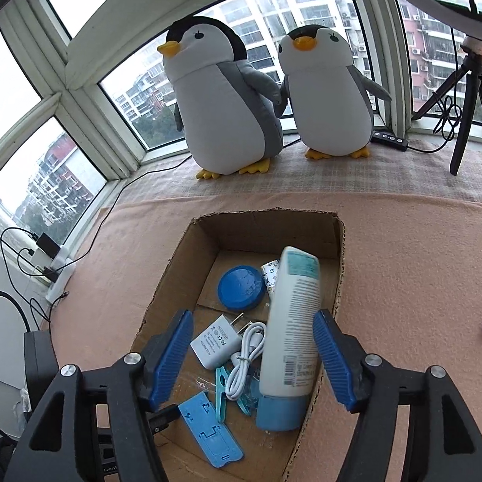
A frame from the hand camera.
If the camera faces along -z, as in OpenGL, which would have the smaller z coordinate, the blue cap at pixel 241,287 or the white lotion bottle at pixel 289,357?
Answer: The blue cap
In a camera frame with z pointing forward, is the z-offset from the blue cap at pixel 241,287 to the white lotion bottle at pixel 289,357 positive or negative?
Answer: Negative
